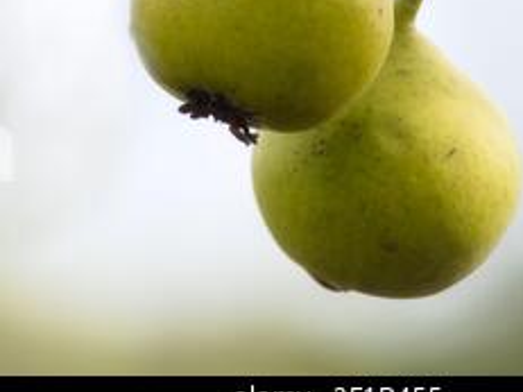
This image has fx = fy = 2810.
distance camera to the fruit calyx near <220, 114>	53.3 centimeters
